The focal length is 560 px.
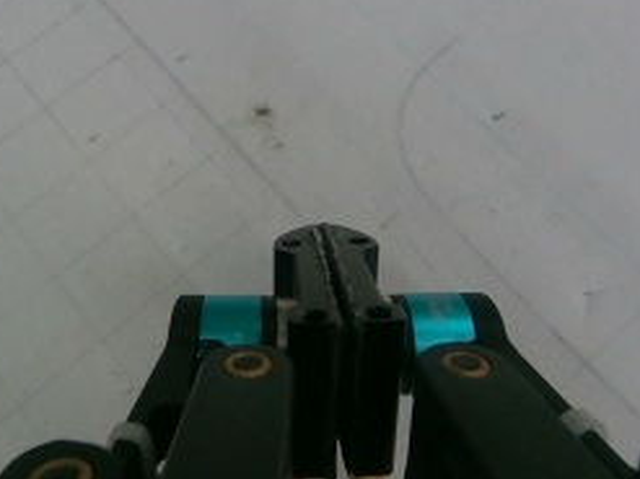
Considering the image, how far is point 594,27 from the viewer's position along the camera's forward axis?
14.8 cm

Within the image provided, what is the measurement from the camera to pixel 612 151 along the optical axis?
138mm

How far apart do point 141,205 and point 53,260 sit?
0.079 feet

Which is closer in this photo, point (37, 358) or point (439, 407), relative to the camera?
point (439, 407)

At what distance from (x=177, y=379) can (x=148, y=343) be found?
49mm

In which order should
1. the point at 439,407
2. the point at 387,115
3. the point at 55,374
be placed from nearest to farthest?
the point at 439,407 → the point at 55,374 → the point at 387,115

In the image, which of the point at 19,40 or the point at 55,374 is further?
the point at 19,40

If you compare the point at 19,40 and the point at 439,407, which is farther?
the point at 19,40

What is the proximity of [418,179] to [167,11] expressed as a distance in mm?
78

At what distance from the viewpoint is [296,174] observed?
0.133 meters

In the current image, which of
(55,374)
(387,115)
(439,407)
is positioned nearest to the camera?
(439,407)

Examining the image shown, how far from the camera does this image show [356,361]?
7.7cm

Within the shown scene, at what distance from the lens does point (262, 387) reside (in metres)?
0.064

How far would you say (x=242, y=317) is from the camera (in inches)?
3.31

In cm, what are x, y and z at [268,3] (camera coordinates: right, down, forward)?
(-1.4, -6.1, 14.6)

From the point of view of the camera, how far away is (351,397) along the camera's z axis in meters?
0.079

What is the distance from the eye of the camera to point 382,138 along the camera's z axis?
137 millimetres

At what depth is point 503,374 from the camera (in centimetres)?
7.1

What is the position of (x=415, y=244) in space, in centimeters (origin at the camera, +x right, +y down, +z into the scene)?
(2.1, 0.1, 13.0)

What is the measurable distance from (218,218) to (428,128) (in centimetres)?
5.4

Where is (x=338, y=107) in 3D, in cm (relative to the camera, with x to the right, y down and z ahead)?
(0.4, -3.2, 13.9)

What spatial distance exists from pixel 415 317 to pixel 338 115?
2.69 inches
